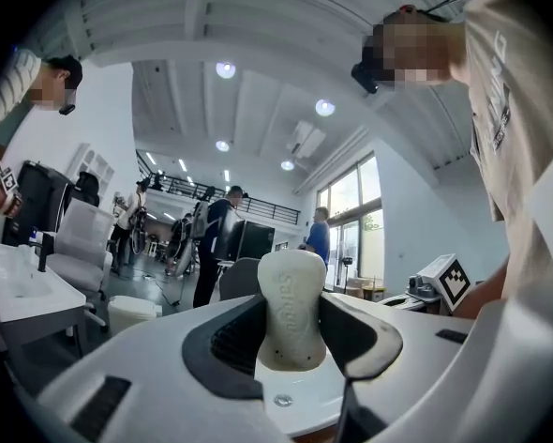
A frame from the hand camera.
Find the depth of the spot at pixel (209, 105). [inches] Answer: About 173.9in
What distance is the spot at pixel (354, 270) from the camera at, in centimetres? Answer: About 315.7cm
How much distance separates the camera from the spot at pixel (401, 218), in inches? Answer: About 86.8in
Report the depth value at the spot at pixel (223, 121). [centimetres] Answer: About 521.8cm
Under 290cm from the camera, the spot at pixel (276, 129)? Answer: No
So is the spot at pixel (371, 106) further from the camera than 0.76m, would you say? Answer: Yes
